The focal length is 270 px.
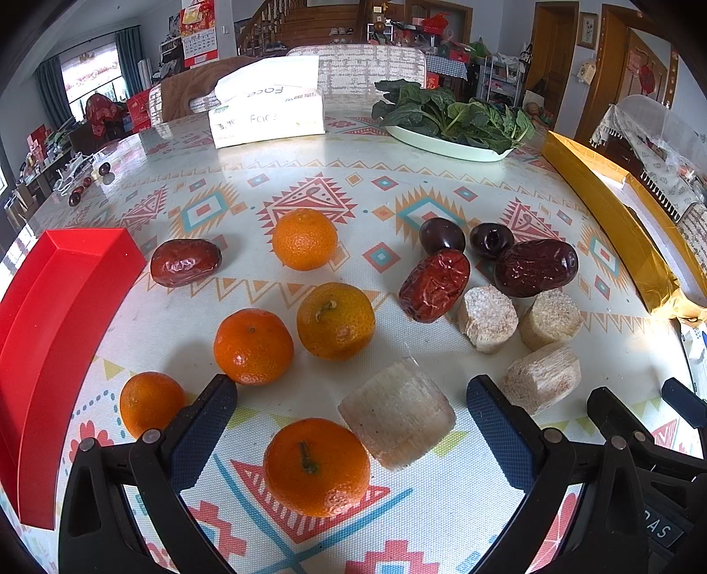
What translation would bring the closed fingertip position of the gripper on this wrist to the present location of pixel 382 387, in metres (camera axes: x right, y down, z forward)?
(0.009, -0.007, -0.050)

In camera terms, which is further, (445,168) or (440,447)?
(445,168)

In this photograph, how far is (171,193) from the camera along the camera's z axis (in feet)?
0.724

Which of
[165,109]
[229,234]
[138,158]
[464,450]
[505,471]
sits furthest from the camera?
[165,109]

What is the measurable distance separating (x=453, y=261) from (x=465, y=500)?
0.366 ft

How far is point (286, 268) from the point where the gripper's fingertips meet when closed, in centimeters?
6.9

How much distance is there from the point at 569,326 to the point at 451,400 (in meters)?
0.072

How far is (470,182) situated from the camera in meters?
0.222

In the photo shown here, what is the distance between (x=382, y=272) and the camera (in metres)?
0.154

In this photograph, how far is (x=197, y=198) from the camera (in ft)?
0.686

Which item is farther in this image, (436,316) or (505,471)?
(436,316)

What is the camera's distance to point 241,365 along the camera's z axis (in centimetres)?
9.5

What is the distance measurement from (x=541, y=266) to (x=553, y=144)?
1.071ft

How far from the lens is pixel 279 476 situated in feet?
0.223

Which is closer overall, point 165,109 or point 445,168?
point 445,168

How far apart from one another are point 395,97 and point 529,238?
0.858 feet

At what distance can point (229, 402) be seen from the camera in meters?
0.098

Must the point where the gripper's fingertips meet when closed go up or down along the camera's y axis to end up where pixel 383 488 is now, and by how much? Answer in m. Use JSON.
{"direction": "down", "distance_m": 0.041}

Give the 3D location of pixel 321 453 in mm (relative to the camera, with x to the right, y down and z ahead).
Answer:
(-10, 47, 72)

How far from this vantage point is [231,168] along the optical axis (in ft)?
0.789

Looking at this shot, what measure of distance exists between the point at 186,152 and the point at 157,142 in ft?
0.582

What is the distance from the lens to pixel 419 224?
7.11 inches

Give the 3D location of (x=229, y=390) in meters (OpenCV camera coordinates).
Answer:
(-0.050, 0.038, 0.099)

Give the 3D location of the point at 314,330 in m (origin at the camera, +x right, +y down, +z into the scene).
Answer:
(-0.015, 0.012, 0.103)

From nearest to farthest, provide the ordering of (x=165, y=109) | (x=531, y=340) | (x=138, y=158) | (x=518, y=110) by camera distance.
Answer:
(x=531, y=340) → (x=518, y=110) → (x=138, y=158) → (x=165, y=109)

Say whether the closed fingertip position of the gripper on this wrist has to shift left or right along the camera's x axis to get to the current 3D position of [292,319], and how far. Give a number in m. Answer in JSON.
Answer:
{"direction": "left", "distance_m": 0.030}

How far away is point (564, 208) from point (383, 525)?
0.314m
